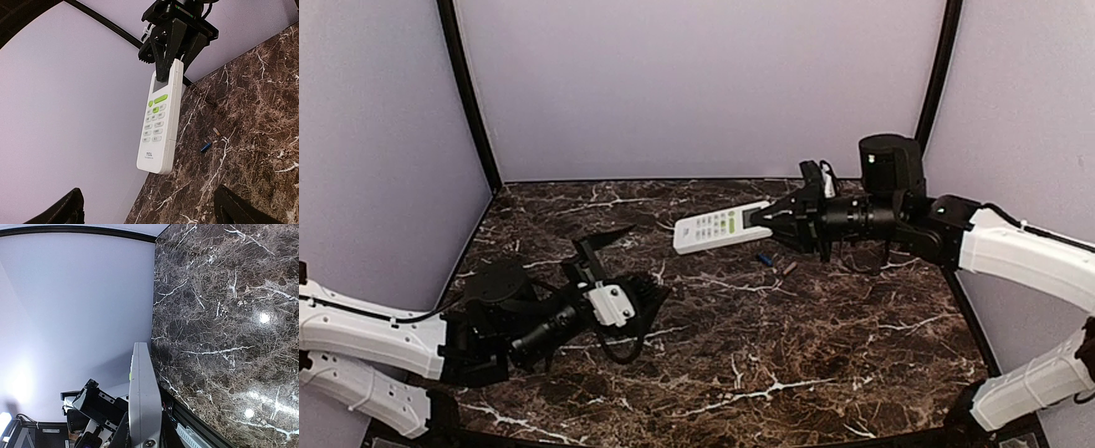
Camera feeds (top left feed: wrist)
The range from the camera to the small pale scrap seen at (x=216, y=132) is 18 in.
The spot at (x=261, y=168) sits 10 in from the camera.
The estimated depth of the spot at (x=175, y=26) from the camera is 7 in.
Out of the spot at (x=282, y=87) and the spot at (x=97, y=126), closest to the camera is the spot at (x=282, y=87).
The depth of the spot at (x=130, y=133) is 28 in.
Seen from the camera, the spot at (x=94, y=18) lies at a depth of 31 in.
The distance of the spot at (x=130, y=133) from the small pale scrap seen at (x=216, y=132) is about 16 in.
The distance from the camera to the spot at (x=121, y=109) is 29 in.
